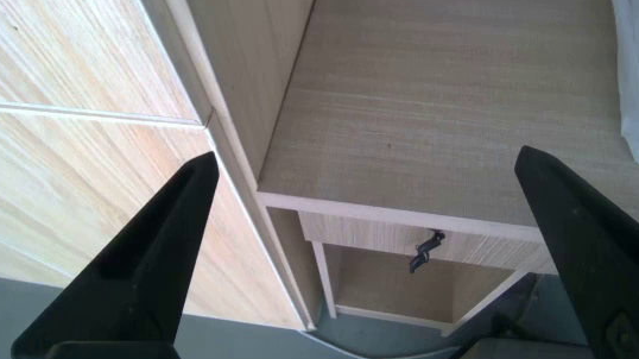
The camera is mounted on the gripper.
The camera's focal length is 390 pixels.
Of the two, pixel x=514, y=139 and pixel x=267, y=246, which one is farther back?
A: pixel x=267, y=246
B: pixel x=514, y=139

A

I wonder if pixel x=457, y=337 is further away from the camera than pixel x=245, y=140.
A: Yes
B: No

A

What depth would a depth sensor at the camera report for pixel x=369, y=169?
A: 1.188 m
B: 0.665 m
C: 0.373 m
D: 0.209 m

C

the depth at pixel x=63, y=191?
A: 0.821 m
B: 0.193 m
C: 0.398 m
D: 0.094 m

C

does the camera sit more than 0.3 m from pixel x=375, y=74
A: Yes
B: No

A

